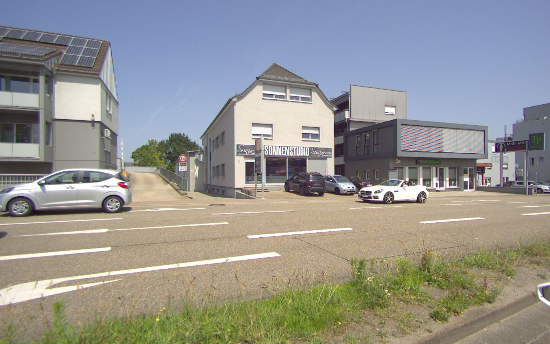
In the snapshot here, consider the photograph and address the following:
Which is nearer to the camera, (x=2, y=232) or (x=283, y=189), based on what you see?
(x=2, y=232)

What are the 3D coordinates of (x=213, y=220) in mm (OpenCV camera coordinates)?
(-1795, 1274, 8003)

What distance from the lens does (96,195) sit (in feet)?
30.8

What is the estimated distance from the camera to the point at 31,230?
648 cm

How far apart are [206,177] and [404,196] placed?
100ft

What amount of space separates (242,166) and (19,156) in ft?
48.6

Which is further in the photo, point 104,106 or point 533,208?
point 104,106

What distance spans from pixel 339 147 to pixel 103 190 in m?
36.3

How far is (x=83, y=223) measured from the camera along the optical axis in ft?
24.0

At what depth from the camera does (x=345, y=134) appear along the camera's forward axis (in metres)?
37.2

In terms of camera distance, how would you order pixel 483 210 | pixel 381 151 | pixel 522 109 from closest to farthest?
1. pixel 483 210
2. pixel 381 151
3. pixel 522 109

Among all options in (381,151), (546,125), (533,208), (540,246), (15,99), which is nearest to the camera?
(540,246)

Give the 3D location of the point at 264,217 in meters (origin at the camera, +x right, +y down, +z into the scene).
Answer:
(-0.39, 1.31, 8.81)

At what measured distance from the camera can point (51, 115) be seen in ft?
63.9

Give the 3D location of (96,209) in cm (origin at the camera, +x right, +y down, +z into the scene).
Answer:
(-616, 118, 961)

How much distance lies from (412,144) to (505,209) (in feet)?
61.8

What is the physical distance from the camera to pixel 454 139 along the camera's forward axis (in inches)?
1256

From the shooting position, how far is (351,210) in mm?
11007

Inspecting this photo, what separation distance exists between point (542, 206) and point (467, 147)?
21860 millimetres

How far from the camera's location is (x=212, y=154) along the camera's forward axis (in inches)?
1367

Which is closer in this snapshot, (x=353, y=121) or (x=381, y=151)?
(x=381, y=151)

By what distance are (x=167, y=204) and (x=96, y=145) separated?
41.8 ft

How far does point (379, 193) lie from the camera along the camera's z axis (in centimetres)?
1484
